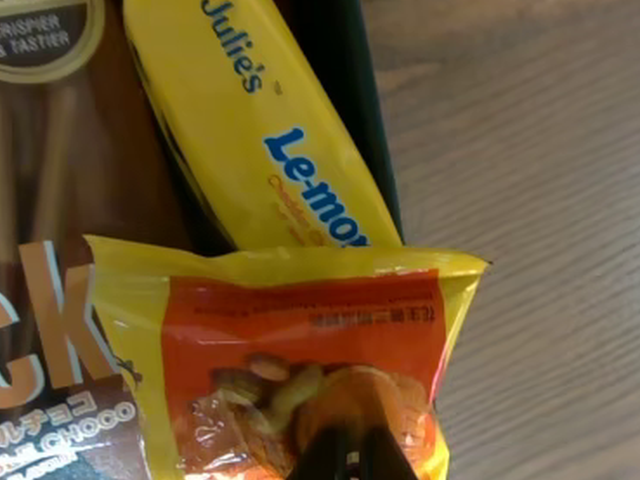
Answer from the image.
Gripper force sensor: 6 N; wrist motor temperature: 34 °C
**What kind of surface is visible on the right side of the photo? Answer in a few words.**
A wood-grain surface.

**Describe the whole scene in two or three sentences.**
Several packaged snacks are seen close up, with a brown chocolate snack package on the left, a yellow Julie's packet at the top and a red and yellow packet with nuts pictured on it at the front. Some of them seem to be in a dark green container, next to a wood-grain surface. The dark tips of a gripper show at the bottom edge.

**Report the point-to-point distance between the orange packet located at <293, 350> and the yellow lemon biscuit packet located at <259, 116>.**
3.8 cm

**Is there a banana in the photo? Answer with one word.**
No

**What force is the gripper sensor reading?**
The gripper force sensor reads 6 N.

